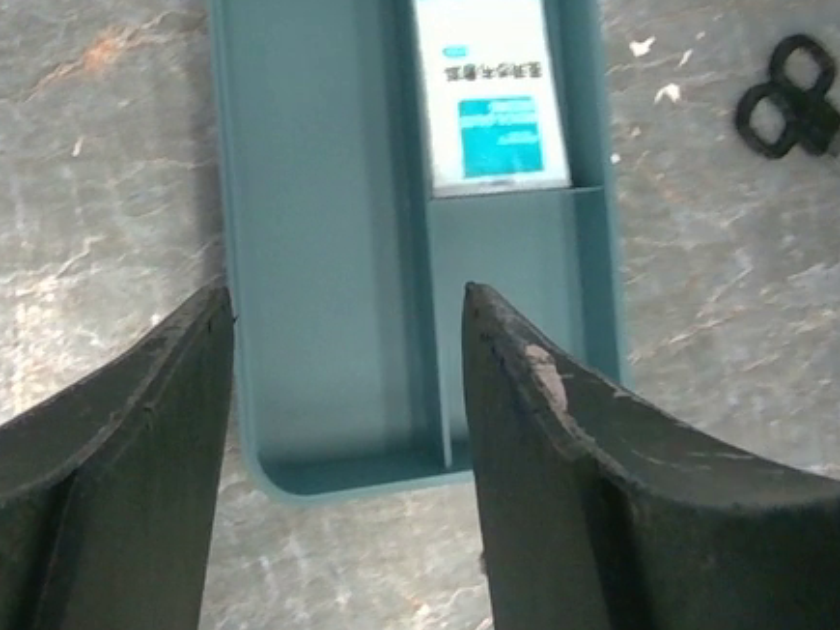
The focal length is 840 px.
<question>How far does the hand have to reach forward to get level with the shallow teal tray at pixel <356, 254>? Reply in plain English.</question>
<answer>The gripper's remaining advance to be level with the shallow teal tray at pixel <356, 254> is 0.12 m.</answer>
